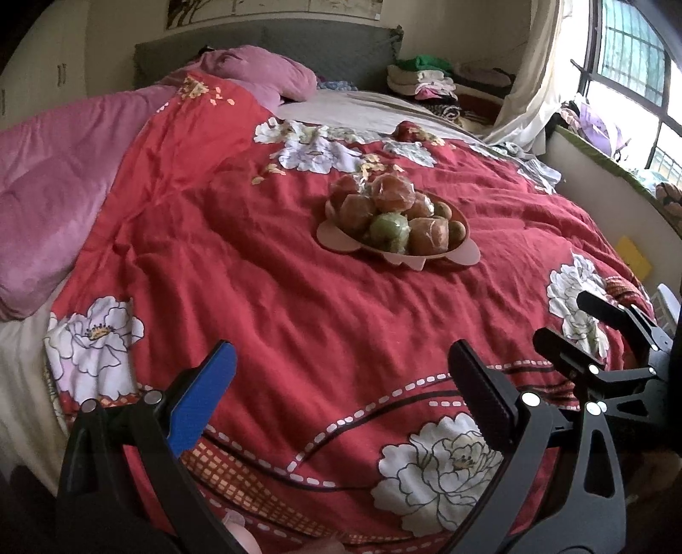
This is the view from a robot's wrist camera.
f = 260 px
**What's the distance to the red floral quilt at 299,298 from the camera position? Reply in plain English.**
Maybe 192 mm.

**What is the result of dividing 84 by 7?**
Twelve

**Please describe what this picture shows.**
The picture shows a bed covered with a red floral quilt, on which rests a plate of wrapped, fruit-like items, with black gripper parts in the foreground and a window on the right.

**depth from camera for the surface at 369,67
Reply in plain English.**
About 1572 mm from the camera.

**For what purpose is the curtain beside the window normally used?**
Blocking light and providing privacy

